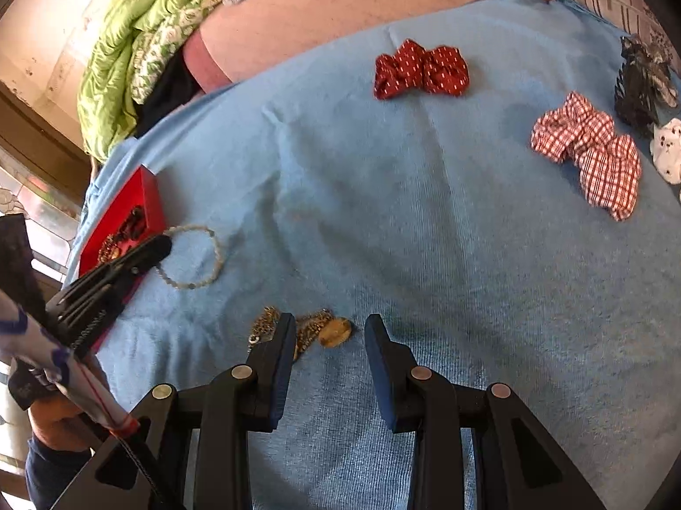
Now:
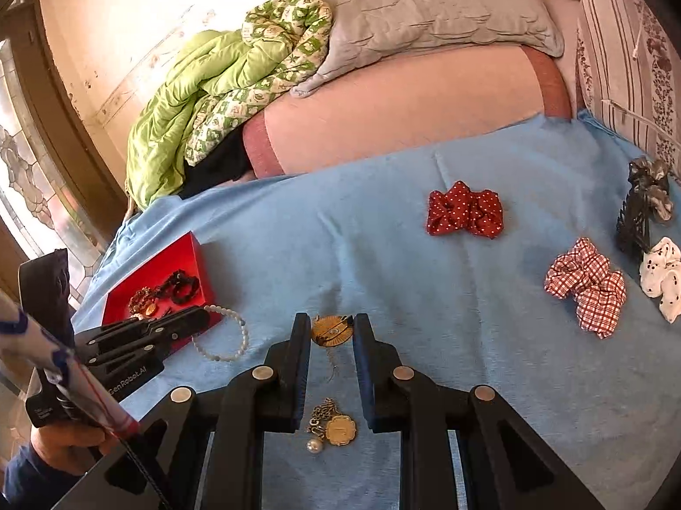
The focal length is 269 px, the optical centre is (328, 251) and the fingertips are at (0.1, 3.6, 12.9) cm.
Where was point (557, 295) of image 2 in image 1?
[550, 156]
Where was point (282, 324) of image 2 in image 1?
[225, 228]
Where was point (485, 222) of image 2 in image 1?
[444, 77]
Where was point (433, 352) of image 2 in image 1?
[395, 232]
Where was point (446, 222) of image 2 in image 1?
[394, 81]
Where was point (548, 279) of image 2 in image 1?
[535, 134]
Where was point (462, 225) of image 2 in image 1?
[415, 82]
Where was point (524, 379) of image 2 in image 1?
[519, 268]
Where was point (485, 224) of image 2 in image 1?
[444, 78]
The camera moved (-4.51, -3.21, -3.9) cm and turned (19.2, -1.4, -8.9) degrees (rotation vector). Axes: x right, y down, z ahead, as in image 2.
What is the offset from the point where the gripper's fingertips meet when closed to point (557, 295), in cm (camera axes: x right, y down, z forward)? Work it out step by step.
Same point in image 1: (550, 156)
Lens distortion: too large to triangulate
Depth by eye ≈ 16.1 cm
Right of the camera ≈ 19.0 cm
Down from the camera ≈ 3.7 cm
From the fingertips = (right, down, depth) − fingertips = (19.0, 3.7, 16.1) − (0.1, 3.6, 12.9) = (18.9, 0.1, 3.2) cm
Between the fingers? no
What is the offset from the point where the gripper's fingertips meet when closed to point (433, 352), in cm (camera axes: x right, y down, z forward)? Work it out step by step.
Same point in image 1: (395, 232)
Lens distortion: too large to triangulate
Depth by eye ≈ 19.4 cm
Right of the camera ≈ 8.4 cm
Down from the camera ≈ 8.1 cm
From the fingertips = (right, down, depth) − fingertips = (8.4, 8.1, 19.4) − (0.1, 3.6, 12.9) = (8.3, 4.5, 6.5) cm
Between the fingers? no
